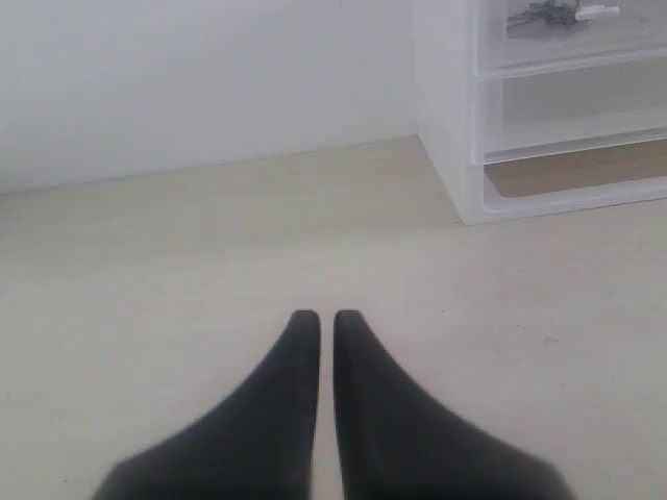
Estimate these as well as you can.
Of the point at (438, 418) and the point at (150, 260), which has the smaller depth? The point at (438, 418)
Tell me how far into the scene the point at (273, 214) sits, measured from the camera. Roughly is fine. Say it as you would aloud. Twenty-two inches
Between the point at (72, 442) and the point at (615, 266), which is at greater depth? The point at (615, 266)
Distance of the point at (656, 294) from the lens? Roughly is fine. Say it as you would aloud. Fifteen inches
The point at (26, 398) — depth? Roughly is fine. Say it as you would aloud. Fifteen inches
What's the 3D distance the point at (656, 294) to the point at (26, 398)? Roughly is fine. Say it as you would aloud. Eighteen inches
